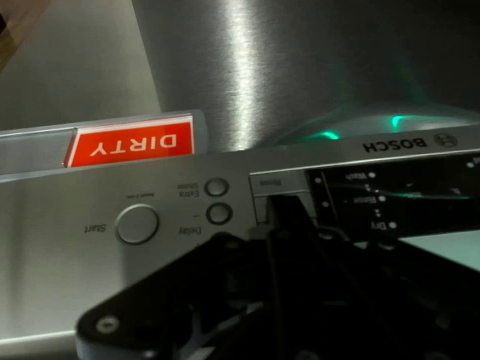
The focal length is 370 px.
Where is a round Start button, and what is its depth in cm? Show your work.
Position in the image: (136, 224)
Edge pixels: (115, 226), (159, 222)
Apparent span = √((159 − 115)² + (226 − 222)²) = 44 px
Physical span ≈ 2.3 cm
Depth = focal length × physical span ÷ apparent span = 370 × 2.3 ÷ 44 = 19.3 cm
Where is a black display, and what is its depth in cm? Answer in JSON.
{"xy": [423, 190], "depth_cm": 18.6}
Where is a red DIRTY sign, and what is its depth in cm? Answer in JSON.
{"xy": [130, 143], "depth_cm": 23.7}
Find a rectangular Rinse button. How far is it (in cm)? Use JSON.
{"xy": [278, 183], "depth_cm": 19.3}
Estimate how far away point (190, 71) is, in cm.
31.1
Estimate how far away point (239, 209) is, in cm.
18.5
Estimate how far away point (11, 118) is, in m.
0.278
